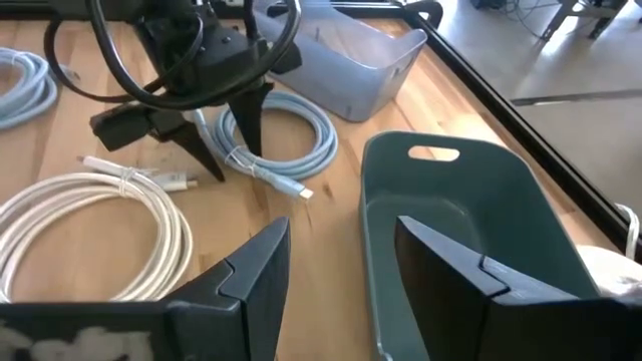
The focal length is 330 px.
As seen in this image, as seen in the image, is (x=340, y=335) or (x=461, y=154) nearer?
(x=340, y=335)

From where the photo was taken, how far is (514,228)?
27.7 cm

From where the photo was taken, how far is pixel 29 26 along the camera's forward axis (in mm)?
442

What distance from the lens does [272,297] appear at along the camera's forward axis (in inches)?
3.10

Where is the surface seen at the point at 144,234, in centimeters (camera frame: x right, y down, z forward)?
(-14.6, 4.6, 27.3)

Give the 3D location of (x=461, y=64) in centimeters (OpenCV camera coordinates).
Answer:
(22.4, -18.0, 50.8)

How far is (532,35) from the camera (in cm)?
280.6

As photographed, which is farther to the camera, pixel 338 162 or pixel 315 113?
pixel 315 113

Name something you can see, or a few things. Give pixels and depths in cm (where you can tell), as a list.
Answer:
- clear bin [351,60]
- dark teal bin [471,231]: 31.6 cm

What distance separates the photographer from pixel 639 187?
66.93 inches

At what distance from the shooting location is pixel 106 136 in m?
0.23

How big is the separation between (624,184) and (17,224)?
234.9 centimetres

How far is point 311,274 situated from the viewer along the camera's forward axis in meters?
0.27

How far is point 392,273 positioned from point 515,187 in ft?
0.43

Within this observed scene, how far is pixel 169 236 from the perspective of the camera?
0.26m

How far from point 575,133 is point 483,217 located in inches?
85.07

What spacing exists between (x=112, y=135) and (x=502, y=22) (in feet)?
11.48

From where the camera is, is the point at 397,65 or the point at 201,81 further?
the point at 397,65
